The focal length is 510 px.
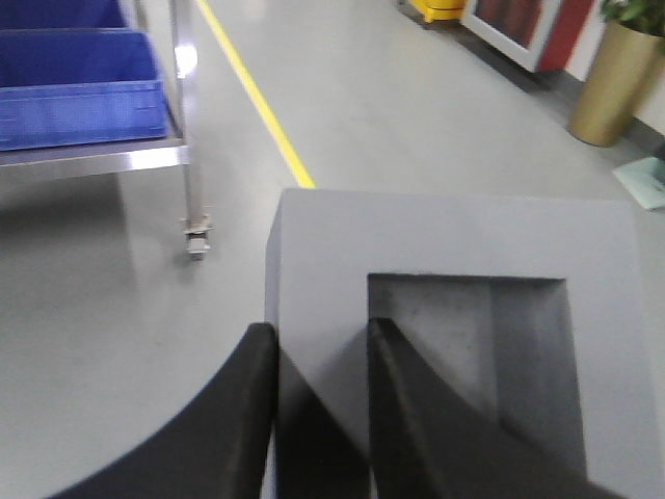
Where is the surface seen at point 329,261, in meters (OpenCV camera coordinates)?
(0.002, 0.008, 0.126)

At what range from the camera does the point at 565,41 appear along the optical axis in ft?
8.683

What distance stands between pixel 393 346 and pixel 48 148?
1.372m

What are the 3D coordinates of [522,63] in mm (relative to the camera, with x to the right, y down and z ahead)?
(1075, -872, 2761)

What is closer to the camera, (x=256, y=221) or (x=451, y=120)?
(x=256, y=221)

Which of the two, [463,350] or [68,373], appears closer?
[463,350]

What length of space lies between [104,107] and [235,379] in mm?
1313

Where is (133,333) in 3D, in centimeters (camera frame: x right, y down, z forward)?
(-48.6, 27.6, 134.1)

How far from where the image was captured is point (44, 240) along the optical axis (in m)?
1.548

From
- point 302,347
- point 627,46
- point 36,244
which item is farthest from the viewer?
point 627,46

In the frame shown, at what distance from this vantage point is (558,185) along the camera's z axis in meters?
2.128

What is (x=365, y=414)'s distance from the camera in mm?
119

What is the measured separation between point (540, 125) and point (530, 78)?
56.1 cm

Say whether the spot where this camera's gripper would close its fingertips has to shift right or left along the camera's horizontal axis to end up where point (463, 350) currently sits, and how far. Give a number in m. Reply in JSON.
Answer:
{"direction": "right", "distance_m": 0.040}

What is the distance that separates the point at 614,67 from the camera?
7.182 ft

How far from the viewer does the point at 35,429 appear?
1.128 metres

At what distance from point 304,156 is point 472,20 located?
169.2 centimetres

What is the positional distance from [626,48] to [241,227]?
173.4 cm

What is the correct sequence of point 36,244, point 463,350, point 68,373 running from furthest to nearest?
point 36,244 > point 68,373 > point 463,350

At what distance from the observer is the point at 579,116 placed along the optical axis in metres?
2.412

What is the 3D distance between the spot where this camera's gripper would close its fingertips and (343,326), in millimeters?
9

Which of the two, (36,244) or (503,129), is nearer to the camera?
(36,244)

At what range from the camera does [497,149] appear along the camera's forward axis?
90.16 inches

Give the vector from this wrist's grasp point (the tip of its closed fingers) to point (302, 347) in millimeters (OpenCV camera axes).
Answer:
(-4, -2, 1)

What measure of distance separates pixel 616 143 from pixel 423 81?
3.192ft

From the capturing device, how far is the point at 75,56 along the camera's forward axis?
144.3 cm

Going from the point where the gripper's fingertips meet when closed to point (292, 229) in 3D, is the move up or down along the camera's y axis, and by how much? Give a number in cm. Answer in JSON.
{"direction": "up", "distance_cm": 3.0}
